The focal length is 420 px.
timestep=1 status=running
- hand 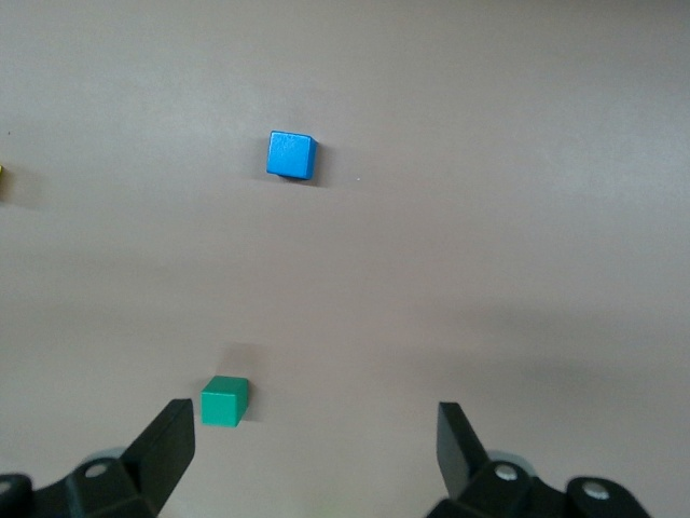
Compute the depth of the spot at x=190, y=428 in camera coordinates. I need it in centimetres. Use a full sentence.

The spot at x=190, y=428 lies at roughly 15.3 centimeters from the camera.

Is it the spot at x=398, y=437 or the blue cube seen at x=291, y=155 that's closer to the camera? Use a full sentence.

Looking at the spot at x=398, y=437 and the blue cube seen at x=291, y=155, what sits nearer the lens is the blue cube seen at x=291, y=155.

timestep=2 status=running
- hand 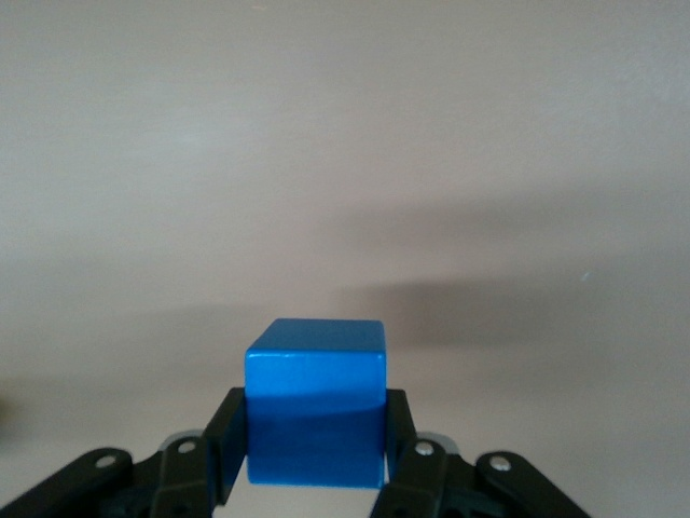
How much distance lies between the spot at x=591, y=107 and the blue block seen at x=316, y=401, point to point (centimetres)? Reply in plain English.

Straight-line distance, the spot at x=591, y=107 to the blue block seen at x=316, y=401: 26.8 centimeters.

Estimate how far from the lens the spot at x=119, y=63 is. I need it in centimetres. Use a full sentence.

Measured from the camera, the spot at x=119, y=63 is 27.7 centimeters away.

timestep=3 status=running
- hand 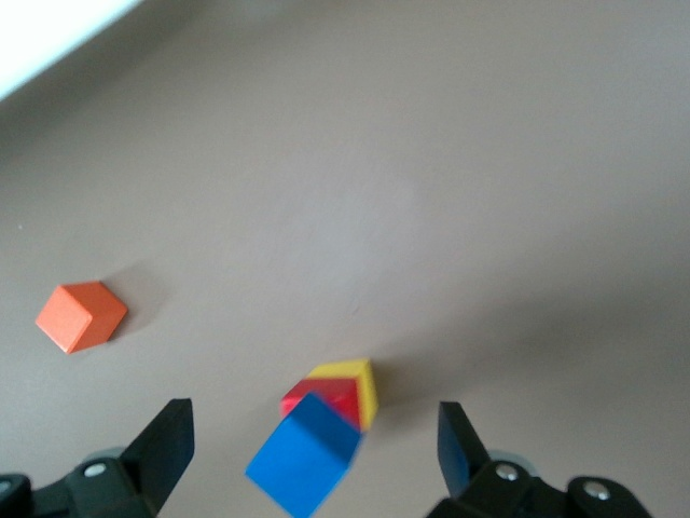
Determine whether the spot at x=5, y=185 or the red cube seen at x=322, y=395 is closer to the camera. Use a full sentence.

Checking the spot at x=5, y=185 against the red cube seen at x=322, y=395, the one with less depth is the red cube seen at x=322, y=395.

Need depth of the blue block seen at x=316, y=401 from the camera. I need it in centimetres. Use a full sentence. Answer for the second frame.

In camera coordinates, the blue block seen at x=316, y=401 has a depth of 14.3 centimeters.

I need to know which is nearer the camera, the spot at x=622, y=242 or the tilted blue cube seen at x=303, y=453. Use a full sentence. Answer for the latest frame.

Looking at the spot at x=622, y=242 and the tilted blue cube seen at x=303, y=453, what sits nearer the lens is the tilted blue cube seen at x=303, y=453.

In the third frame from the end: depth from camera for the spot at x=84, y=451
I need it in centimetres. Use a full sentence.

From the lens, the spot at x=84, y=451 is about 63.2 centimeters away.

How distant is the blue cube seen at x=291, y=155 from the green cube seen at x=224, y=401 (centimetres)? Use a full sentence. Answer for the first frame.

Going straight from the green cube seen at x=224, y=401 to the blue cube seen at x=291, y=155 covers 33.2 centimeters.

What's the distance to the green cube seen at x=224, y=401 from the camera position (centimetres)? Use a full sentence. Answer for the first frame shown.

In camera coordinates, the green cube seen at x=224, y=401 has a depth of 55.4 centimeters.

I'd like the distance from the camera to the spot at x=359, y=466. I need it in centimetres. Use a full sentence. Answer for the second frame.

The range from the camera to the spot at x=359, y=466 is 14.3 centimeters.

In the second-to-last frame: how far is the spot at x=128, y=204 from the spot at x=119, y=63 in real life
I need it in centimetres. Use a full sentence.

Between the spot at x=119, y=63 and the spot at x=128, y=204, the distance is 9.4 centimeters.

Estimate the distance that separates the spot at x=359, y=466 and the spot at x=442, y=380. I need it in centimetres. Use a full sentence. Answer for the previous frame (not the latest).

The straight-line distance between the spot at x=359, y=466 and the spot at x=442, y=380 is 19.1 centimeters.

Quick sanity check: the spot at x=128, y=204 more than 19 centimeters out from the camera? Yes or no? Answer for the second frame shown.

Yes

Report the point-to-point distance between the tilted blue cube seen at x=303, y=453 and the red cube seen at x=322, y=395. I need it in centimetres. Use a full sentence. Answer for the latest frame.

A string stretched from the tilted blue cube seen at x=303, y=453 to the red cube seen at x=322, y=395 would measure 6.5 centimeters.

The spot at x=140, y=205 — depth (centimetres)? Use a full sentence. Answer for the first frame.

Measured from the camera, the spot at x=140, y=205 is 56.3 centimeters away.

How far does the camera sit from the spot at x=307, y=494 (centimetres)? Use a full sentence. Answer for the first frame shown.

Along the camera's viewing axis, the spot at x=307, y=494 is 62.6 centimeters out.

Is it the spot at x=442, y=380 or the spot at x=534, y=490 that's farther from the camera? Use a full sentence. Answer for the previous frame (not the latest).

Ranking the spot at x=442, y=380 and the spot at x=534, y=490 by depth, the farther comes out as the spot at x=442, y=380.

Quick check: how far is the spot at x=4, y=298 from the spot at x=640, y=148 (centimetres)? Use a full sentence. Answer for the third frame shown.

The straight-line distance between the spot at x=4, y=298 and the spot at x=640, y=148 is 65.6 centimeters.

